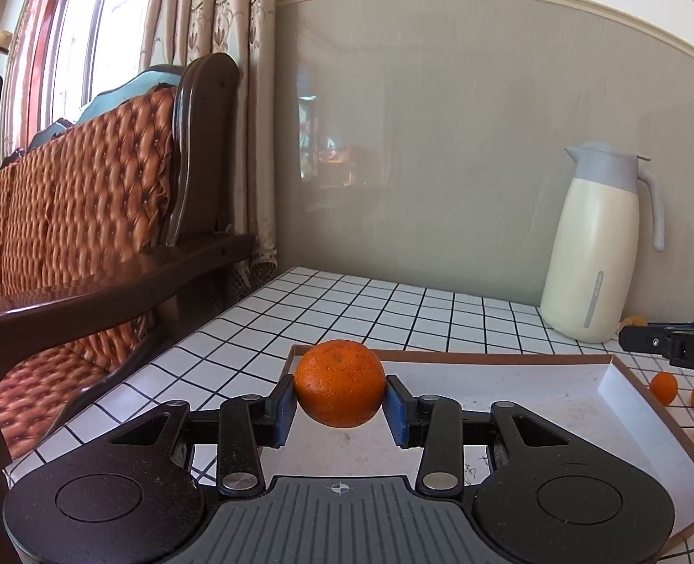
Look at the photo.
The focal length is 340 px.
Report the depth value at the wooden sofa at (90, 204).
about 536 mm
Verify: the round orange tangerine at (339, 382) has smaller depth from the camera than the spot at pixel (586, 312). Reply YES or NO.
YES
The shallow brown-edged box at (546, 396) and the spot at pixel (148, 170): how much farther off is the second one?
about 197 mm
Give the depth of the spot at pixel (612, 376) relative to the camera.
about 267 mm
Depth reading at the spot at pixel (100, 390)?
about 300 mm
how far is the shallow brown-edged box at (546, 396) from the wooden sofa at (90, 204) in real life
about 806 mm
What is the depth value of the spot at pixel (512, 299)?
about 555 mm
